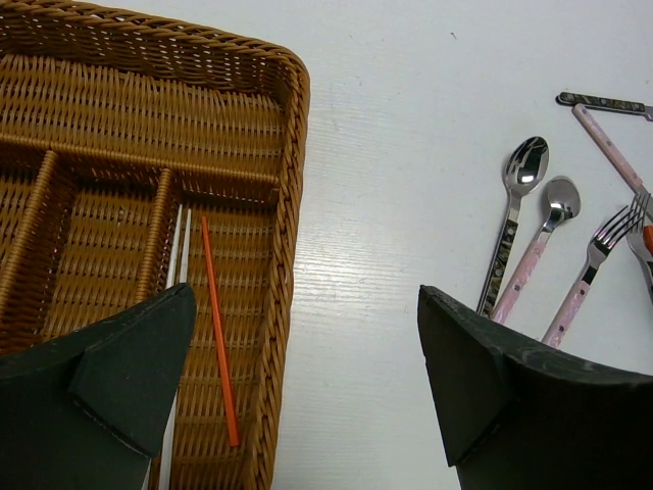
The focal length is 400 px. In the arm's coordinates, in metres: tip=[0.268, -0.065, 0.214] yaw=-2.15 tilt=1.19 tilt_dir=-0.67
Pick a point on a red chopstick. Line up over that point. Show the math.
Red chopstick: pixel (230, 407)
Where the gripper would land: (270, 330)
Offset right in the image ≈ -0.026 m
Offset up in the image ≈ -0.055 m
Image right, in the arm's axes = (cos(yaw), sin(yaw)) = (cos(-2.15), sin(-2.15)) = (-0.547, -0.837)
Image up, in the arm's axes = (-sin(yaw), cos(yaw)) = (0.837, -0.547)
Move = offset right × image right + offset up × image up = -0.026 × (-0.547, -0.837) + (-0.055) × (0.837, -0.547) = (-0.032, 0.052) m
Goal = tip + move = (0.268, -0.065) + (-0.032, 0.052) = (0.236, -0.013) m
Distance to move = √((-0.032)² + 0.052²) = 0.061 m
Already lined up (within 0.02 m)? 0.061 ≥ 0.02, so no
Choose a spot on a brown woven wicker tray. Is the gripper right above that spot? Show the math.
Brown woven wicker tray: pixel (137, 114)
Where the gripper would land: (270, 330)
Offset right in the image ≈ -0.126 m
Offset up in the image ≈ 0.196 m
Image right, in the arm's axes = (cos(yaw), sin(yaw)) = (cos(-2.15), sin(-2.15)) = (-0.547, -0.837)
Image up, in the arm's axes = (-sin(yaw), cos(yaw)) = (0.837, -0.547)
Move = offset right × image right + offset up × image up = -0.126 × (-0.547, -0.837) + 0.196 × (0.837, -0.547) = (0.233, -0.002) m
Goal = tip + move = (0.268, -0.065) + (0.233, -0.002) = (0.501, -0.067) m
Distance to move = √(0.233² + (-0.002)²) = 0.233 m
Lined up (within 0.02 m)? 0.233 ≥ 0.02, so no
